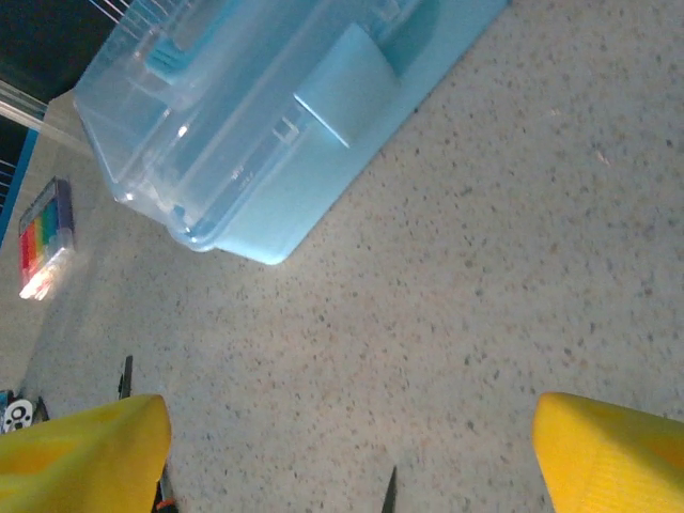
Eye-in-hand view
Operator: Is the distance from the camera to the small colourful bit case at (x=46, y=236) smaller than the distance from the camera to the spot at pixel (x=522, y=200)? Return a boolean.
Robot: False
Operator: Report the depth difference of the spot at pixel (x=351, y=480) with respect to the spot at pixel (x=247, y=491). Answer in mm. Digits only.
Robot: -35
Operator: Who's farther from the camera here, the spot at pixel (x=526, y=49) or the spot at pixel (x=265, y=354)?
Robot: spot at pixel (x=265, y=354)
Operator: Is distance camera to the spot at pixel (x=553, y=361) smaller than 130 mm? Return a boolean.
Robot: False
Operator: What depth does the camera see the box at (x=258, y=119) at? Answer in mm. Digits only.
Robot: 222
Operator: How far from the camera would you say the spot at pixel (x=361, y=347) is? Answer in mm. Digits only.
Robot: 253
